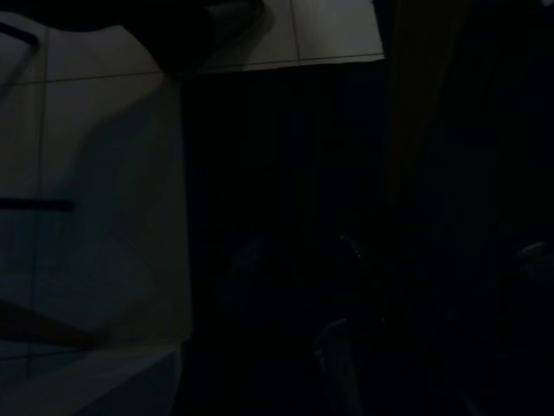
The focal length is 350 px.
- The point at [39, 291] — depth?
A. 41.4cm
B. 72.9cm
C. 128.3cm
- B. 72.9cm
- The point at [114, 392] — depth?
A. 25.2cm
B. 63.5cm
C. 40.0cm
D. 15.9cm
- C. 40.0cm
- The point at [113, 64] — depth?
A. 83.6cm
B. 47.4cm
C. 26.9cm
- A. 83.6cm
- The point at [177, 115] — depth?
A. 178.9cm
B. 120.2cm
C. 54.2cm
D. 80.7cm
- D. 80.7cm
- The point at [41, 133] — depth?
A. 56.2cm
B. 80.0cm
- B. 80.0cm
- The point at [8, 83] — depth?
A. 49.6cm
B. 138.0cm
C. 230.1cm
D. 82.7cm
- D. 82.7cm
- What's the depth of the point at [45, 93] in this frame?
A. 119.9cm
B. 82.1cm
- B. 82.1cm
